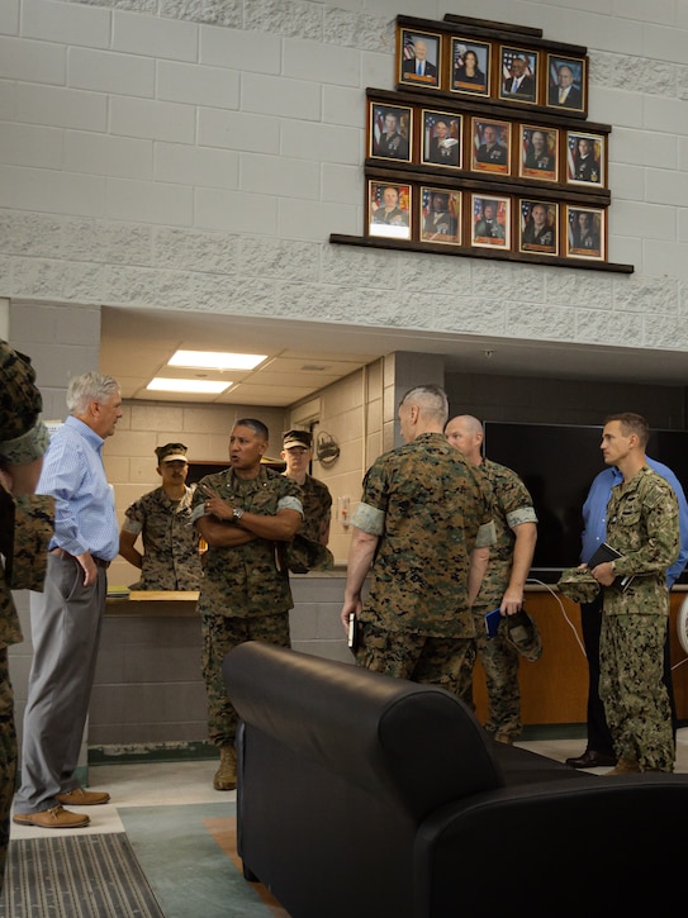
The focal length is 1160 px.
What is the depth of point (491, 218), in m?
6.309
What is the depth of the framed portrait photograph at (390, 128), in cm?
612.5
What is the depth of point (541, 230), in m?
6.402
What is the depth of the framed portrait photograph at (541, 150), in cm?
642.6
